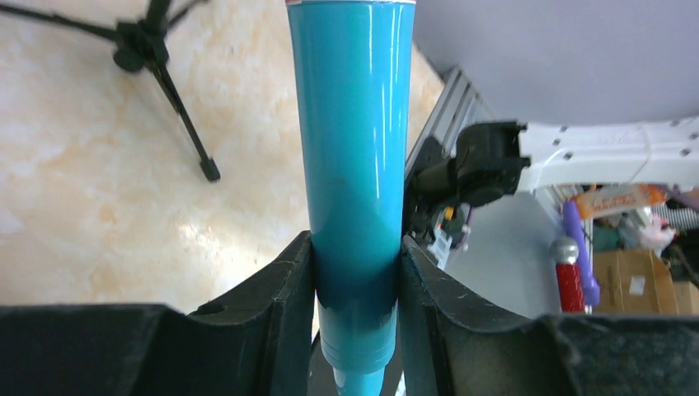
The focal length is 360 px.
- The spot at (163, 215) and the spot at (531, 89): which one is nearer to the camera?
- The spot at (163, 215) is closest.
- dist the spot at (392, 213) to the spot at (433, 316) in mm?
- Close to 49 millimetres.
- The spot at (232, 269) or the spot at (347, 333): which one is farther away from the camera?
- That would be the spot at (232, 269).
